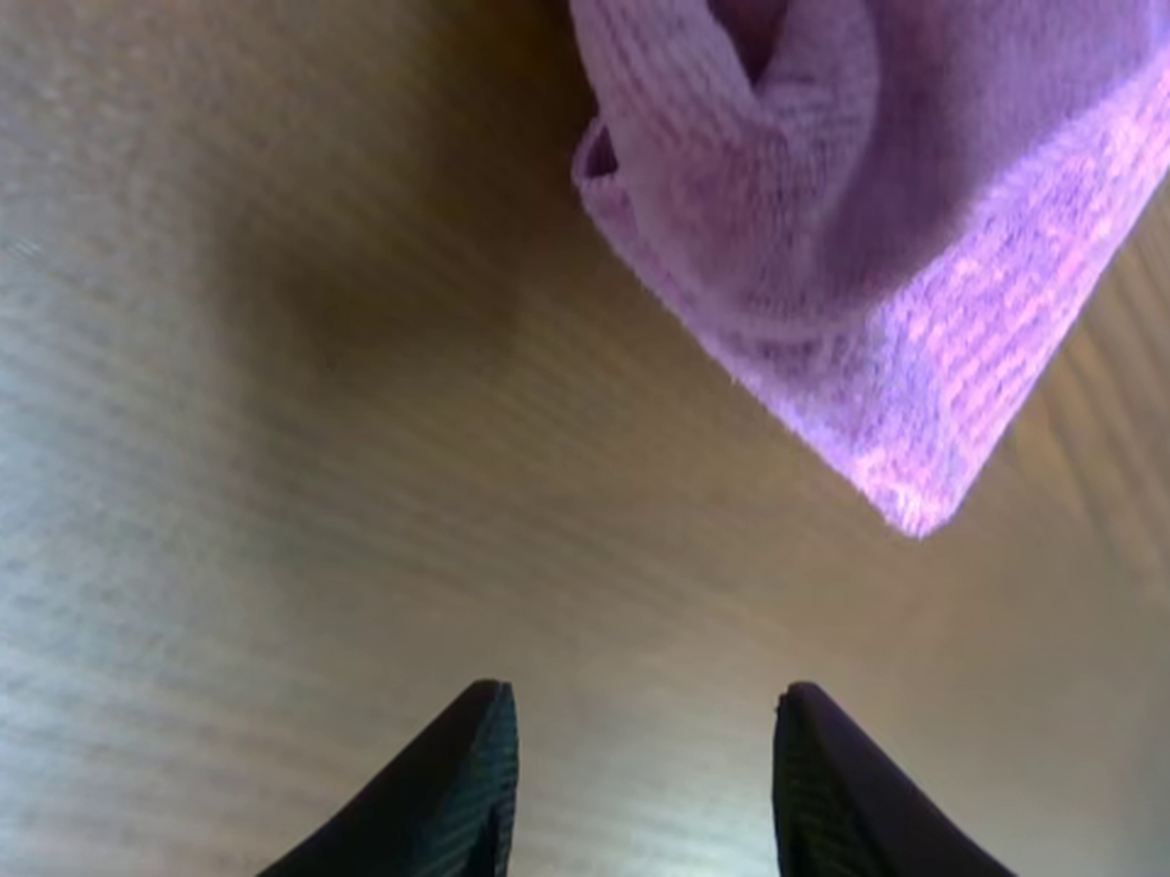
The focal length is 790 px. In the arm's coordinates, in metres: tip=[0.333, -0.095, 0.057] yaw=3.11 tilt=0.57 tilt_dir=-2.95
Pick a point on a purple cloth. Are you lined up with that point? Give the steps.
Purple cloth: at (871, 166)
Spot straight below the gripper: (442, 517)
Error right in the image ~ 0.044 m
Error up in the image ~ 0.063 m
Image right, in the arm's axes = (cos(yaw), sin(yaw)) = (cos(3.11), sin(3.11)) = (-1.000, 0.032)
Image up, in the arm's axes = (-sin(yaw), cos(yaw)) = (-0.032, -1.000)
Move = error right * image right + error up * image up = 0.044 * (-1.000, 0.032) + 0.063 * (-0.032, -1.000) = (-0.046, -0.062) m
Target = tip + move = (0.333, -0.095) + (-0.046, -0.062) = (0.287, -0.157) m
Distance to move = sqrt((-0.046)**2 + (-0.062)**2) = 0.077 m
Lined up (within 0.02 m)? 0.077 >= 0.02, so no
